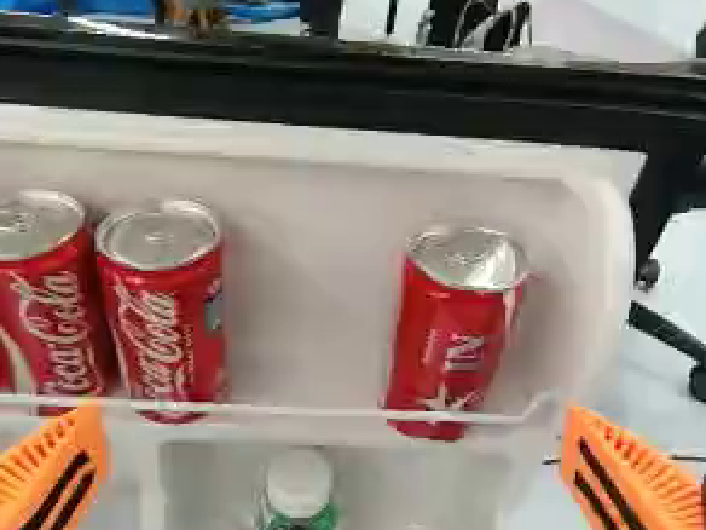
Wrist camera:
- how long is the thing, the red can @ 463,281
In centimetres, please. Just the number.
= 8.8
- Which one is closer to the lens, the white cap @ 301,470 or the red can @ 463,281, in this image?
= red can
- Please check if the red can @ 463,281's width goes beyond 11 cm. (yes/no)
= No
